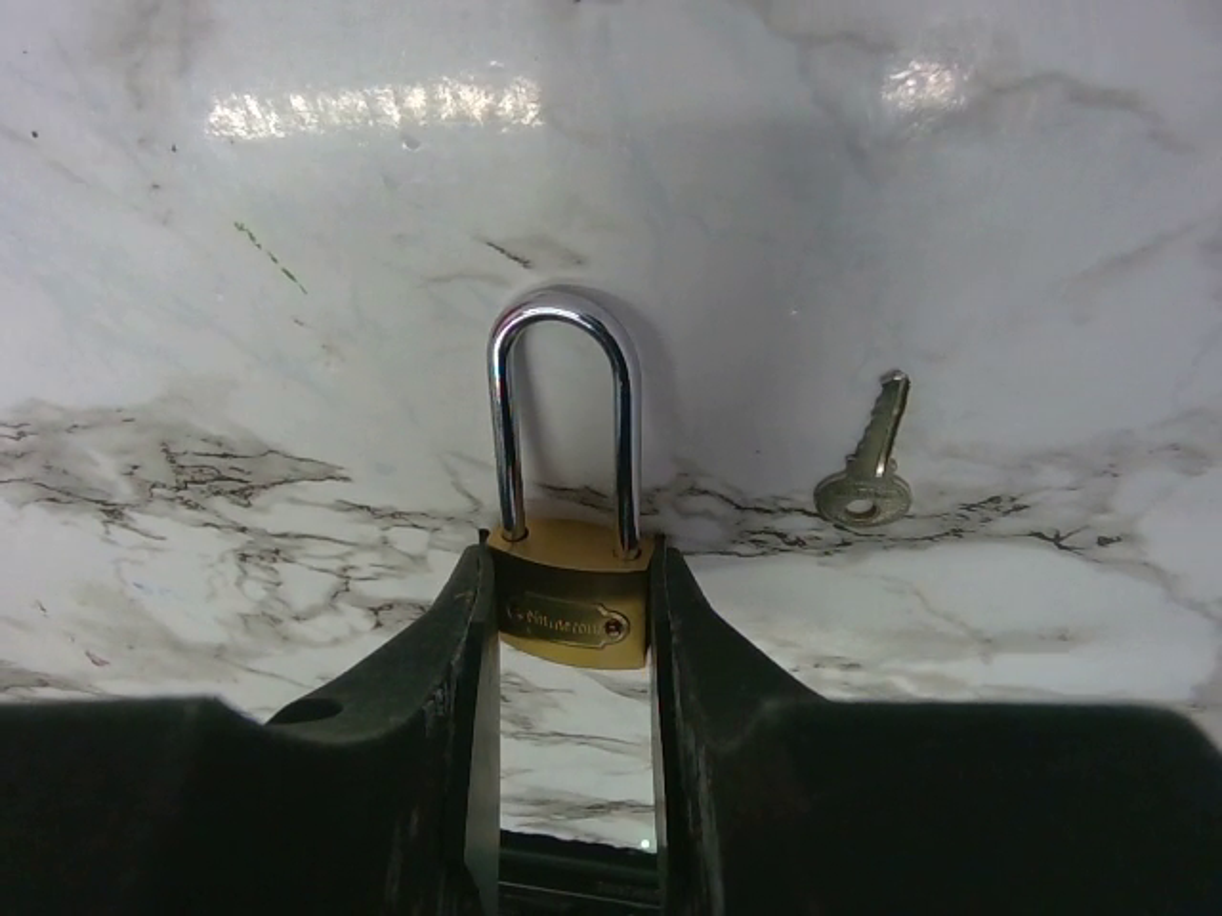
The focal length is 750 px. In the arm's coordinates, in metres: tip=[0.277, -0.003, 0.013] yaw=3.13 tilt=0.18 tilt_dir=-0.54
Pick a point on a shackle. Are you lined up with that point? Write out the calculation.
Shackle: at (562, 306)
Going straight down, the gripper lands at: (585, 561)
Gap right in the picture ≈ -0.001 m
Gap up in the picture ≈ 0.059 m
Picture right, in the arm's axes = (cos(yaw), sin(yaw)) = (cos(3.13), sin(3.13)) = (-1.000, 0.012)
Picture up, in the arm's axes = (-sin(yaw), cos(yaw)) = (-0.012, -1.000)
Move = gap right × picture right + gap up × picture up = -0.001 × (-1.000, 0.012) + 0.059 × (-0.012, -1.000) = (0.000, -0.059) m
New position = tip + move = (0.277, -0.003) + (0.000, -0.059) = (0.277, -0.062) m
Distance to move = √(0.000² + (-0.059)²) = 0.059 m
Lined up (within 0.02 m)? 0.059 ≥ 0.02, so no
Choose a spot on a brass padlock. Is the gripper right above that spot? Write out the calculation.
Brass padlock: at (569, 577)
Going straight down, the gripper lands at: (585, 561)
Gap right in the picture ≈ 0.000 m
Gap up in the picture ≈ 0.011 m (as if seen from straight overhead; perspective puts the point's pixel below the landing spot)
Picture right, in the arm's axes = (cos(yaw), sin(yaw)) = (cos(3.13), sin(3.13)) = (-1.000, 0.012)
Picture up, in the arm's axes = (-sin(yaw), cos(yaw)) = (-0.012, -1.000)
Move = gap right × picture right + gap up × picture up = 0.000 × (-1.000, 0.012) + 0.011 × (-0.012, -1.000) = (0.000, -0.011) m
New position = tip + move = (0.277, -0.003) + (0.000, -0.011) = (0.277, -0.014) m
Distance to move = √(0.000² + (-0.011)²) = 0.011 m
Lined up (within 0.02 m)? 0.011 < 0.02, so yes
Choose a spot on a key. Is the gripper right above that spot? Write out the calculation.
Key: at (867, 495)
Going straight down, the gripper lands at: (585, 561)
Gap right in the picture ≈ 0.050 m
Gap up in the picture ≈ 0.025 m
Picture right, in the arm's axes = (cos(yaw), sin(yaw)) = (cos(3.13), sin(3.13)) = (-1.000, 0.012)
Picture up, in the arm's axes = (-sin(yaw), cos(yaw)) = (-0.012, -1.000)
Move = gap right × picture right + gap up × picture up = 0.050 × (-1.000, 0.012) + 0.025 × (-0.012, -1.000) = (-0.050, -0.024) m
New position = tip + move = (0.277, -0.003) + (-0.050, -0.024) = (0.227, -0.027) m
Distance to move = √((-0.050)² + (-0.024)²) = 0.055 m
Lined up (within 0.02 m)? 0.055 ≥ 0.02, so no
